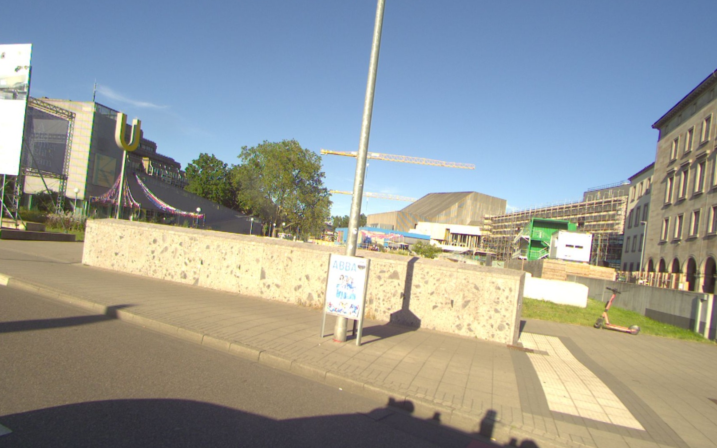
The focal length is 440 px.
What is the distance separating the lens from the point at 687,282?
40521 mm

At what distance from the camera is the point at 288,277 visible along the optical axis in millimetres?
10426

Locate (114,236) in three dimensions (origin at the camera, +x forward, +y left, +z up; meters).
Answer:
(12.02, 6.68, -0.34)

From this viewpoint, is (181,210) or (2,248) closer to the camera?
(2,248)

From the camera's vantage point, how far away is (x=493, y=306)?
9001mm

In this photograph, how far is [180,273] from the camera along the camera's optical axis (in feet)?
37.2

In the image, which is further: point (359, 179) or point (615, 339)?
point (615, 339)

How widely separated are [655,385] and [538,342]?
3.18 metres

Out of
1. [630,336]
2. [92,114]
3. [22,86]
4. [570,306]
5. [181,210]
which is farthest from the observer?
[181,210]

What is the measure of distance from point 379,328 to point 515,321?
9.20 ft

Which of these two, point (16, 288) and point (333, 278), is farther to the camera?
point (16, 288)

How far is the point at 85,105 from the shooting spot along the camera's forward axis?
169ft

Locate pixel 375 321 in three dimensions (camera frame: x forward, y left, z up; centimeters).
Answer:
(951, -37, -207)

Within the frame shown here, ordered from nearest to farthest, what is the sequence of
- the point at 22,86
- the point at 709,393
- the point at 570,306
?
the point at 709,393 < the point at 22,86 < the point at 570,306

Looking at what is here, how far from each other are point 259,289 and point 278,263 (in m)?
0.81

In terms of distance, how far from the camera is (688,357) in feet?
31.2

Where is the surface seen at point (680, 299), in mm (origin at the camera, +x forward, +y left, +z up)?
(15701, -11635, -2630)

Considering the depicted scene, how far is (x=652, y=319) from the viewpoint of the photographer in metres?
17.8

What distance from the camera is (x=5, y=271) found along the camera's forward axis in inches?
357

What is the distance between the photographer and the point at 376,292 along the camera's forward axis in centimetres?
977

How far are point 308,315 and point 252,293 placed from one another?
246 centimetres

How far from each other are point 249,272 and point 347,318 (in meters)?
4.92

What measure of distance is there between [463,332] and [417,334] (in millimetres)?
1162
